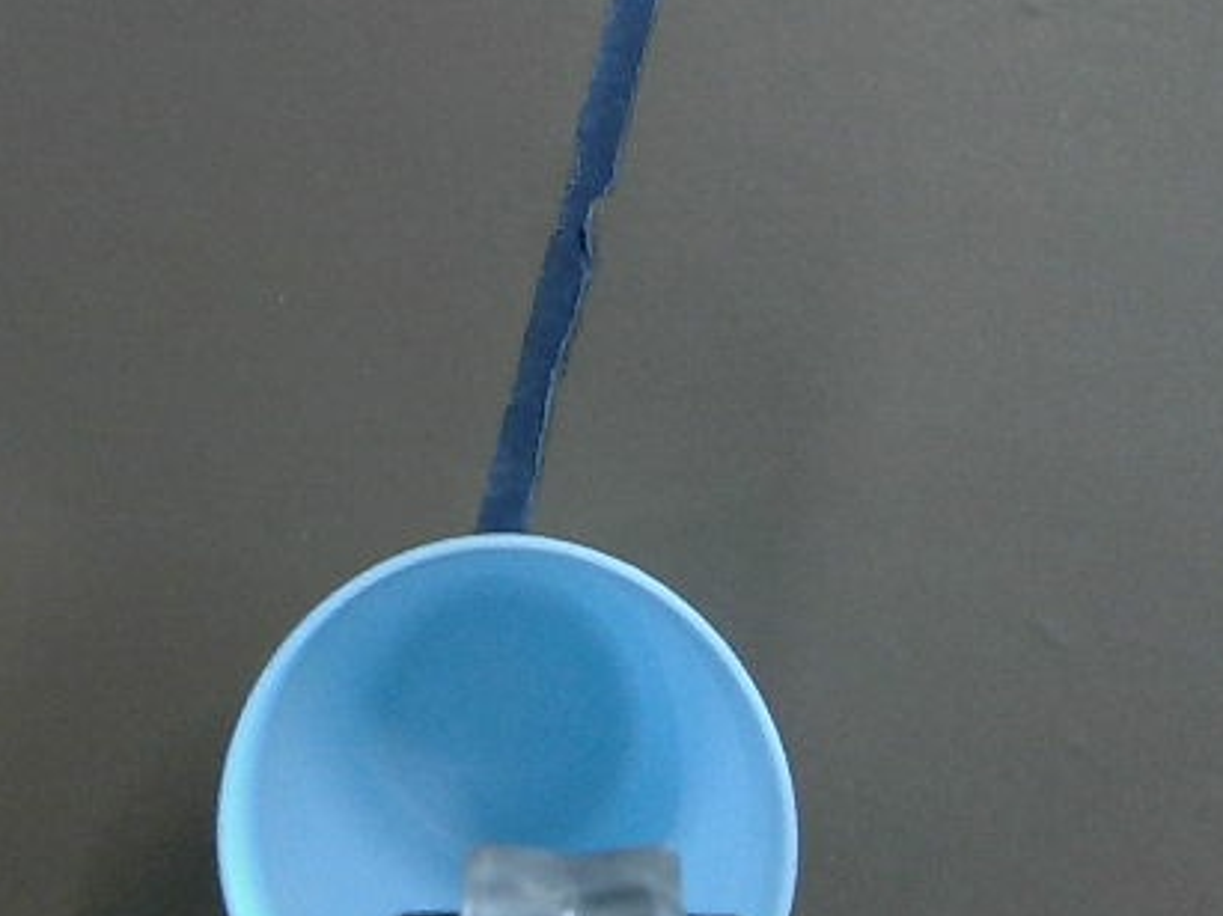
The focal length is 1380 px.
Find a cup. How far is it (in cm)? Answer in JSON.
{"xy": [498, 691], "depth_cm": 25.3}
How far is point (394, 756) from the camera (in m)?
0.248
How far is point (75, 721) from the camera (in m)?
0.266
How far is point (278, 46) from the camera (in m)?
0.285
